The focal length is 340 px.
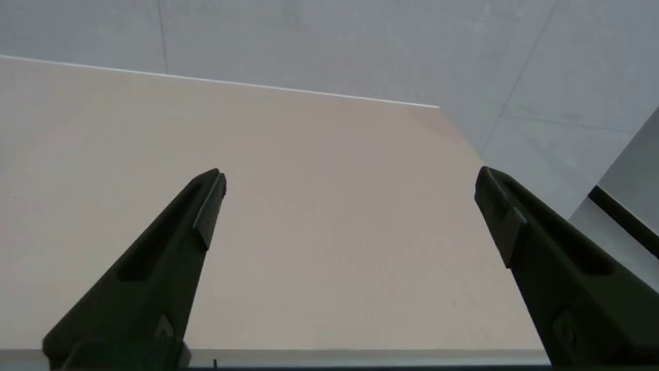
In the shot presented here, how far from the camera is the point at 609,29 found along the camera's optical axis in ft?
2.449

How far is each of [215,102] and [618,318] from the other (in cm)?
62.5

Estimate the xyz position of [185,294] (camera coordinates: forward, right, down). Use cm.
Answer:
(8.6, -3.6, 2.8)

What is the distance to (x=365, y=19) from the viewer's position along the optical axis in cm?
69.1

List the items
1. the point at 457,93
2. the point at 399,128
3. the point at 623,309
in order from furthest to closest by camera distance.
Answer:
1. the point at 457,93
2. the point at 399,128
3. the point at 623,309

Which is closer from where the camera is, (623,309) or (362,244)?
(623,309)

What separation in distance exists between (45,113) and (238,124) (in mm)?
287

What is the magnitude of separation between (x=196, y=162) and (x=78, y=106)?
24.0cm

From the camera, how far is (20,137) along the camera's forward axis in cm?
46.1

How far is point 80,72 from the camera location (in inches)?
24.11

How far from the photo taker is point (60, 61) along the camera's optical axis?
2.244 feet

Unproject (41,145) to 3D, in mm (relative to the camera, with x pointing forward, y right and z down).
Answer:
(456, -391, -54)

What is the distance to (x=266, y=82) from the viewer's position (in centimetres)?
73.7

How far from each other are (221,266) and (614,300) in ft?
1.148

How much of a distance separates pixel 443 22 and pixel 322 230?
1.805 ft

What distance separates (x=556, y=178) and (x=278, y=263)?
108.4 cm

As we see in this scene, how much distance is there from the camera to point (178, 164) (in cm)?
46.9

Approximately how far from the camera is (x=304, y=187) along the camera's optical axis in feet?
1.567

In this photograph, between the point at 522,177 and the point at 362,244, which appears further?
the point at 522,177

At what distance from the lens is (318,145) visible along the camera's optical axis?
55.7 centimetres

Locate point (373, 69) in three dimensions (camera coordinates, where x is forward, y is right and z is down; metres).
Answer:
(0.766, 0.105, -0.265)

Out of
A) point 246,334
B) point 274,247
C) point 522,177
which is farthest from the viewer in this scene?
point 522,177

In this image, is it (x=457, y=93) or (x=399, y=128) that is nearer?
(x=399, y=128)
